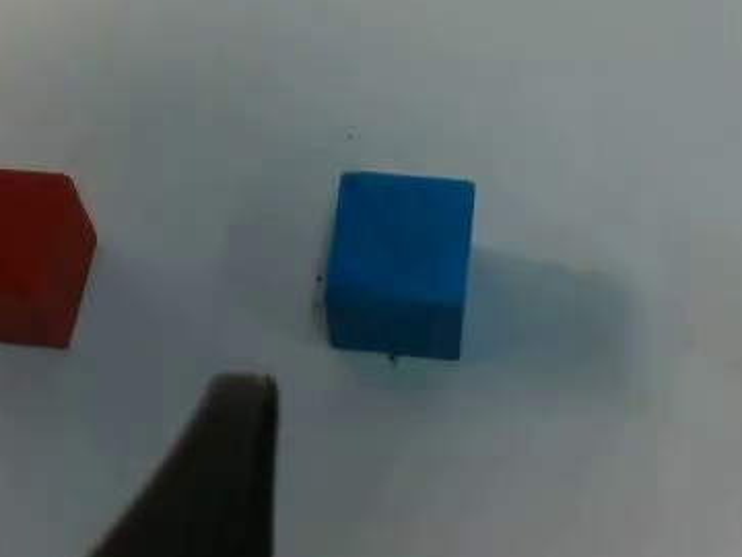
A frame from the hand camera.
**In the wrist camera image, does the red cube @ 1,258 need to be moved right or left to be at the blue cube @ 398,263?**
Right

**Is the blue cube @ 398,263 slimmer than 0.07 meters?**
Yes

